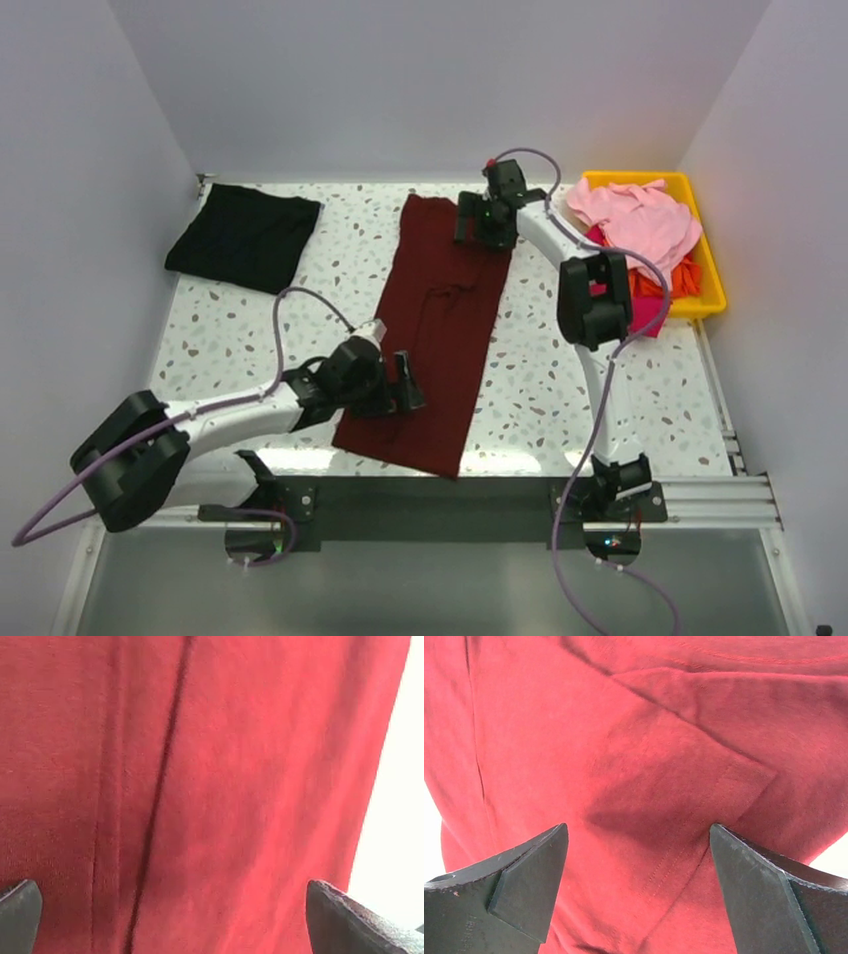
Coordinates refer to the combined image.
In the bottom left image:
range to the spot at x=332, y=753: 198 mm.
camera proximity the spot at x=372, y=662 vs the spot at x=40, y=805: The spot at x=40, y=805.
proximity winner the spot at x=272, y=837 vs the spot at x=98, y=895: The spot at x=98, y=895.
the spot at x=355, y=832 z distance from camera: 227 mm.
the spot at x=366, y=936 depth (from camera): 97 mm.
